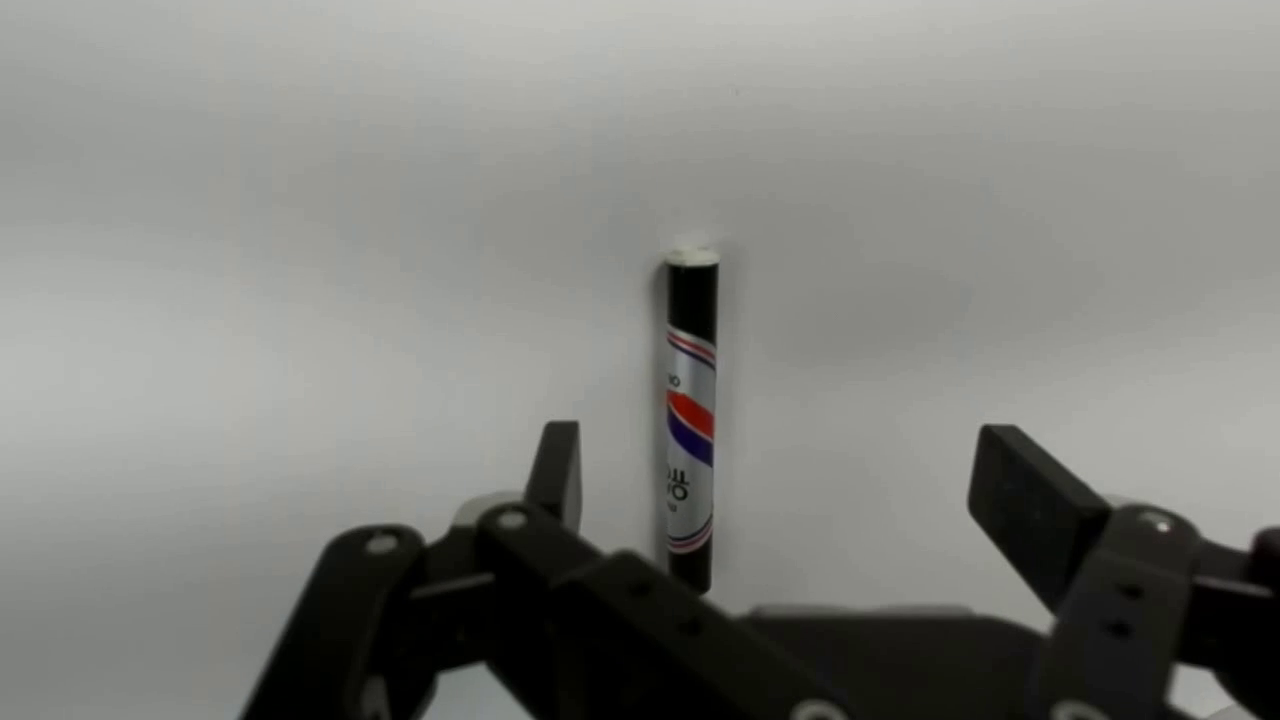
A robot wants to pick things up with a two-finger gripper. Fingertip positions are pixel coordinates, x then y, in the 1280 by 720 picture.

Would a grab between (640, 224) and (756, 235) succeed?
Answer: No

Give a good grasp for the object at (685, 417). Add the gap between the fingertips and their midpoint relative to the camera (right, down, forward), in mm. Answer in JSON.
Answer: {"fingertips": [[633, 423], [744, 425]], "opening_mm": 36, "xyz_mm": [14, 20, 240]}

